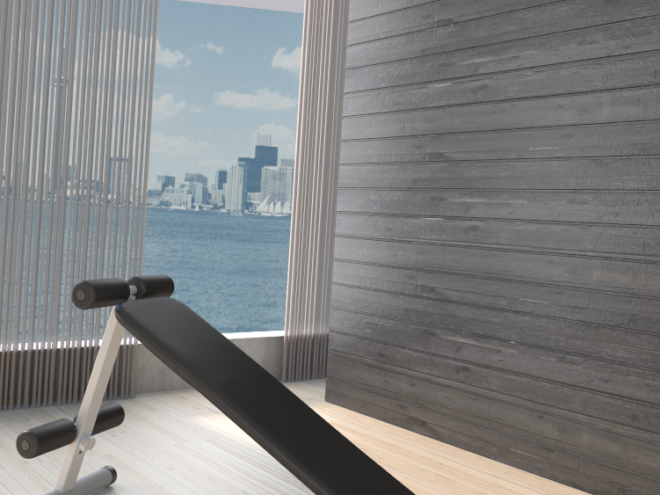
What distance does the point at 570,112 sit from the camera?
3.05 m

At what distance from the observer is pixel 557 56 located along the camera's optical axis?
3.10 meters

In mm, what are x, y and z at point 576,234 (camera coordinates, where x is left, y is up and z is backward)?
(-955, 52, -3020)

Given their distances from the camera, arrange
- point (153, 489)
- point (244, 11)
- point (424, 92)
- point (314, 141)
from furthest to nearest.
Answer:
point (244, 11) > point (314, 141) > point (424, 92) > point (153, 489)

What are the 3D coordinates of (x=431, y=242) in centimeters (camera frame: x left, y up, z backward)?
(-47, 3, -361)

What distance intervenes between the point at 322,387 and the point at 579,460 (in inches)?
72.0

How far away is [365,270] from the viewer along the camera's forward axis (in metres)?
3.96

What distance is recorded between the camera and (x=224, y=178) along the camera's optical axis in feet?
108

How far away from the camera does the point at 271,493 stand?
8.99 feet

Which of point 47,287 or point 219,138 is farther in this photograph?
point 219,138

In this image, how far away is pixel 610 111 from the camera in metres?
2.92

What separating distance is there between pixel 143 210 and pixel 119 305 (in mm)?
1773

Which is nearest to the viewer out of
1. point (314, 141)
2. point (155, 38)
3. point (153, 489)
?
point (153, 489)

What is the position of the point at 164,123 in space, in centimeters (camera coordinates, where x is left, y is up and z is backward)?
(691, 519, -3243)

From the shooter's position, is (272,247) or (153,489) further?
(272,247)

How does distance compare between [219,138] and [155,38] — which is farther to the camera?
[219,138]

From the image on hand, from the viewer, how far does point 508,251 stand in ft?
10.7

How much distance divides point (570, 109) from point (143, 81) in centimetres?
3109

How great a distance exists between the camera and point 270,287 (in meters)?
33.4

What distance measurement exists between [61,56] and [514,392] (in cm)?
254

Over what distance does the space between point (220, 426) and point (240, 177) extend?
29.9 meters

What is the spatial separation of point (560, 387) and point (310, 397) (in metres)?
1.57

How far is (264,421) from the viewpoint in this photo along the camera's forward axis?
2112mm
